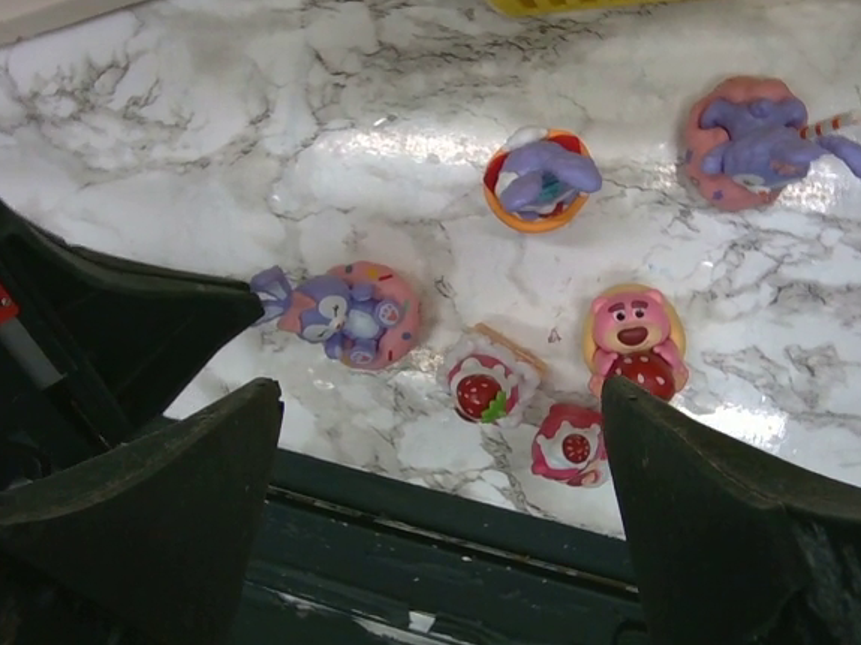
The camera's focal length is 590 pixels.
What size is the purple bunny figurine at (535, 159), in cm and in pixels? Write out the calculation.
True size ~ 4.2 cm
Edge pixels: (520, 130), (561, 209)
Apparent size = sqrt((561 - 520)**2 + (209 - 130)**2) = 89 px
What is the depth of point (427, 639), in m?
0.374
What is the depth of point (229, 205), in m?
0.367
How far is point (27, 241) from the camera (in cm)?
17.6
